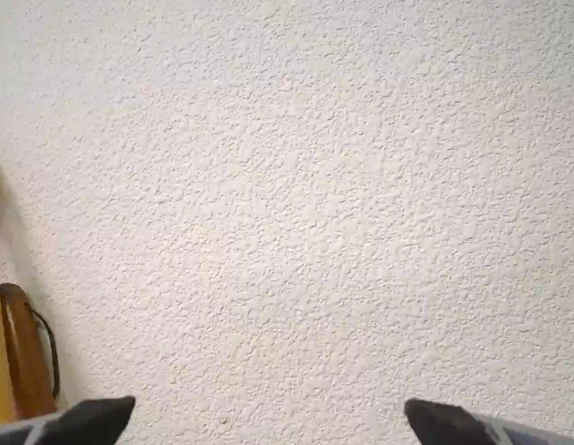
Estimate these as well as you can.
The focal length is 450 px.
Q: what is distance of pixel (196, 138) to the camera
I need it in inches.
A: 12 inches
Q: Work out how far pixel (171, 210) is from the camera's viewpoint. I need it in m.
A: 0.31 meters
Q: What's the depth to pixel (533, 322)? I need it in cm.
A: 24 centimeters
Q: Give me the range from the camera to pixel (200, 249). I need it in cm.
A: 30 centimeters
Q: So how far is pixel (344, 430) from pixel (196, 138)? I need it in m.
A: 0.21 meters
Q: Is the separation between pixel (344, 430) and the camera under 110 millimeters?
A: no
